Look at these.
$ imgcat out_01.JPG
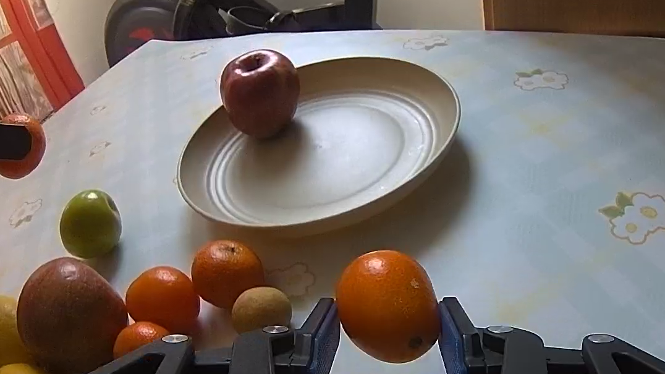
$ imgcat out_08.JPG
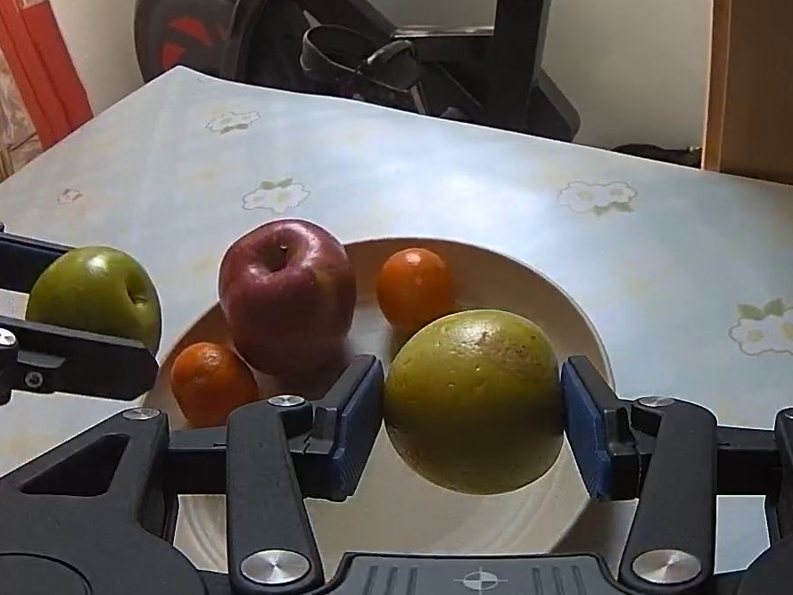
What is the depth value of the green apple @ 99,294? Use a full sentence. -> Relative to the camera, the green apple @ 99,294 sits at a depth of 6.7 in.
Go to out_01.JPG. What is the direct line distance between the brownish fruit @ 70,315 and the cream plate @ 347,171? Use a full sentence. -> Measured point to point, the brownish fruit @ 70,315 and the cream plate @ 347,171 are 7.4 in apart.
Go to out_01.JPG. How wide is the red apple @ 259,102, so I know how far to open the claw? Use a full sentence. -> The true width of the red apple @ 259,102 is 2.3 in.
